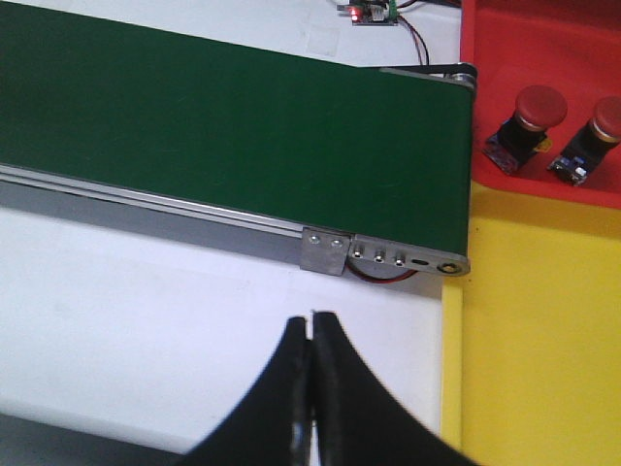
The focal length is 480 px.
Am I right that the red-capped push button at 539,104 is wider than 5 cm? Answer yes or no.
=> no
